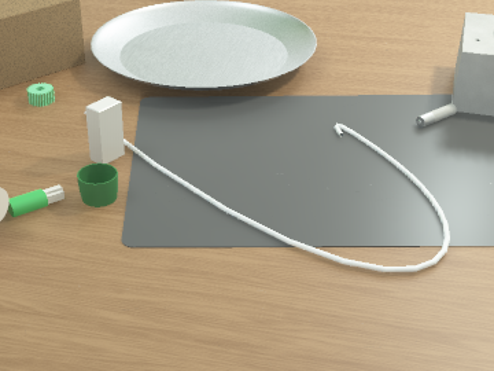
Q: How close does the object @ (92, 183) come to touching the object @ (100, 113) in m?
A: roughly 0.032 meters
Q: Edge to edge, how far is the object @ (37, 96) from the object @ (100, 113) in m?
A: roughly 0.113 meters
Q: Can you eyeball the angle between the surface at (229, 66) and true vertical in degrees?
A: roughly 90°
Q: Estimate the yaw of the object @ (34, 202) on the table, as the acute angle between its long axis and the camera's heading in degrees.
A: roughly 53°
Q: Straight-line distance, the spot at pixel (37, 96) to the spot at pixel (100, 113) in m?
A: roughly 0.143 meters
